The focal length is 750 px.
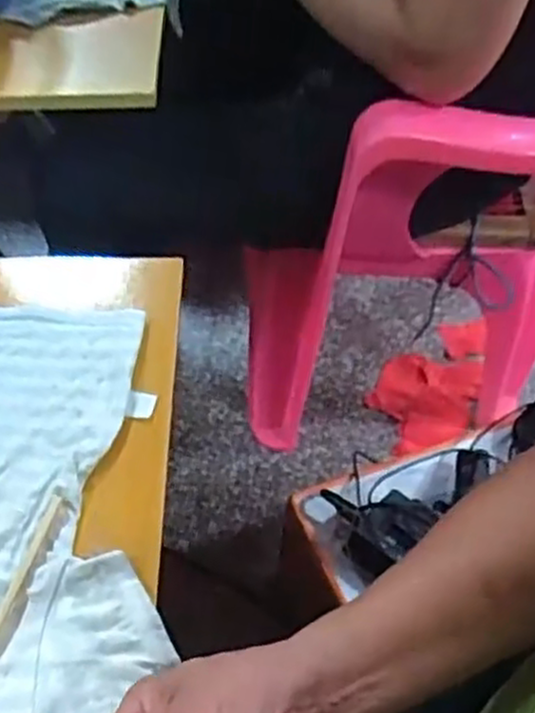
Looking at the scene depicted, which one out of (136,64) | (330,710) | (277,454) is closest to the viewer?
(330,710)

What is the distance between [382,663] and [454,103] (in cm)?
53.5

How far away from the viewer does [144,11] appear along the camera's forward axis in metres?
0.723

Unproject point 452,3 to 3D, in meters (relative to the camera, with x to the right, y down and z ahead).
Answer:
(0.133, -0.256, 0.657)

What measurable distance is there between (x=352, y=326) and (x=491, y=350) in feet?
0.713

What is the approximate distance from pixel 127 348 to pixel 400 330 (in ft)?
2.503

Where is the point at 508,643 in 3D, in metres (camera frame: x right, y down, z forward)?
(0.112, 0.134, 0.348)

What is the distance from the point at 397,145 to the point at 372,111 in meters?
0.045

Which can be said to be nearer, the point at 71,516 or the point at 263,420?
the point at 71,516

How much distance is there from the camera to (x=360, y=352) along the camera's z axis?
1209 mm

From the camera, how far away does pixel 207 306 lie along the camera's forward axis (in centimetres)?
125.9

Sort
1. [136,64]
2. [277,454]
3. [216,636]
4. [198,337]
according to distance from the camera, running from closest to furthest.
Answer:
[136,64] → [216,636] → [277,454] → [198,337]

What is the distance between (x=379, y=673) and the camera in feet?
1.070

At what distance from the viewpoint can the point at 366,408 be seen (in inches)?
44.85

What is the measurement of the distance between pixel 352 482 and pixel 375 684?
50.7 centimetres

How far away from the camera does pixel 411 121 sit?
2.315 ft

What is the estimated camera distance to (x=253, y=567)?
3.263ft

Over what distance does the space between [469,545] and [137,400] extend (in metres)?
0.238

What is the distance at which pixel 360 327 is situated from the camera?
123.4 cm

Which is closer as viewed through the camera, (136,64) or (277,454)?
(136,64)

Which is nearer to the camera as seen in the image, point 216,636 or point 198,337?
point 216,636

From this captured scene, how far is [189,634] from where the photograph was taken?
93.8 cm

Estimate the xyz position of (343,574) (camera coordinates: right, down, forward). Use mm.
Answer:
(77, 223, 752)
